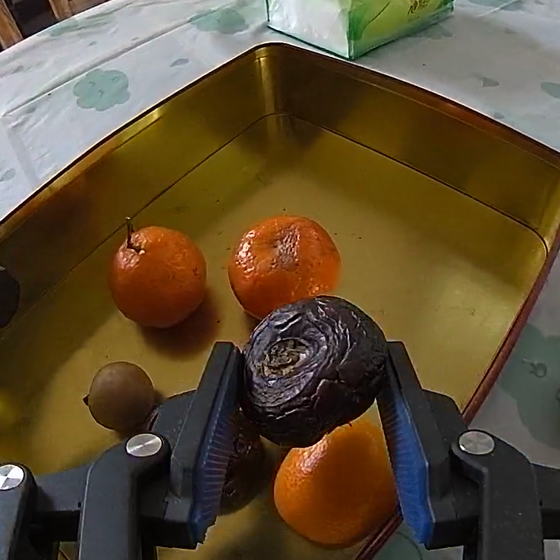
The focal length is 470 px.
From the camera's view, relative to the wrinkled dark brown fruit at (316, 356), the gold tin tray at (446, 212) is on the right.
Vertical direction in the photo, the wrinkled dark brown fruit at (316, 356) to the gold tin tray at (446, 212): up.
The horizontal direction the gold tin tray at (446, 212) must move in the image to reach the brown kiwi-like fruit at (121, 397) is left.
